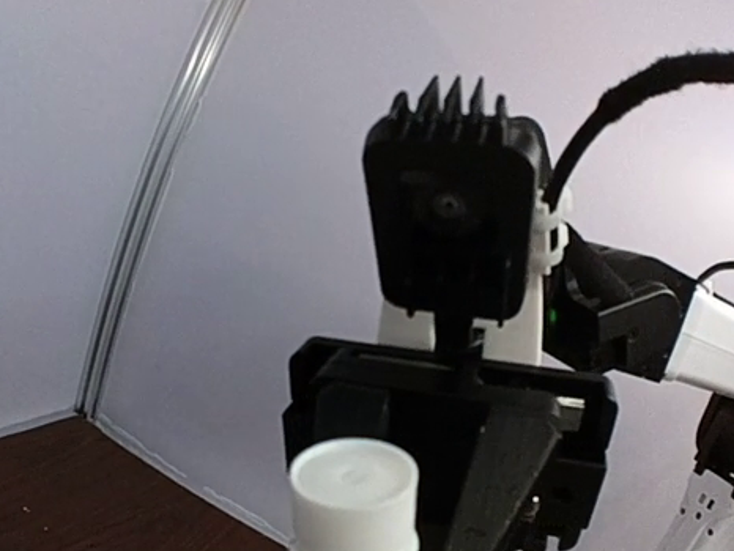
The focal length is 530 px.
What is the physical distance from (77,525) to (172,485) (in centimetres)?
17.4

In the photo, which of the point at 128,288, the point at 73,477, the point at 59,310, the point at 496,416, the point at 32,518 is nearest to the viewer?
the point at 496,416

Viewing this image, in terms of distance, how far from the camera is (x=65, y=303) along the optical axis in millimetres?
658

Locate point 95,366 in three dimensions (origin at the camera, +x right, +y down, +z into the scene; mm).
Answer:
(-423, 137, 743)

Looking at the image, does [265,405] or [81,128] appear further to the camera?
[265,405]

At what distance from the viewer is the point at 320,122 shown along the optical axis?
68.2 centimetres

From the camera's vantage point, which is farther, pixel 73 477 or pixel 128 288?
pixel 128 288

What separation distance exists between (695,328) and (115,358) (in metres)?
0.772

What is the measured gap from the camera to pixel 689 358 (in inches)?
9.87

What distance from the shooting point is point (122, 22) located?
56.9 centimetres

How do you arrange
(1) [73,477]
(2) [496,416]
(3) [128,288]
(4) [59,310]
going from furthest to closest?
(3) [128,288] → (4) [59,310] → (1) [73,477] → (2) [496,416]

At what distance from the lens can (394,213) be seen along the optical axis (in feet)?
0.372

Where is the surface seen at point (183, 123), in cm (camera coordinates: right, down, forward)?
(-26.7, -22.6, 72.7)

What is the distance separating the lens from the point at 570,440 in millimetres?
147

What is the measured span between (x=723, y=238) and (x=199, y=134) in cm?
71.7

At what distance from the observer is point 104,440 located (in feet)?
2.193

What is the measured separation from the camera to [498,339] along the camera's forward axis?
0.513 ft

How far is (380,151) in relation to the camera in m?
0.104

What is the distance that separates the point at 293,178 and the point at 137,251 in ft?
0.871

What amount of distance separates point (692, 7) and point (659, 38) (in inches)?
3.06

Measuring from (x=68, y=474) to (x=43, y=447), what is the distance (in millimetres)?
63

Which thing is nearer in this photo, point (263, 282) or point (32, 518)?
point (32, 518)

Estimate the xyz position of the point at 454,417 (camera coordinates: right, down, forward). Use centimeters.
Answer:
(2.4, 3.8, 13.7)
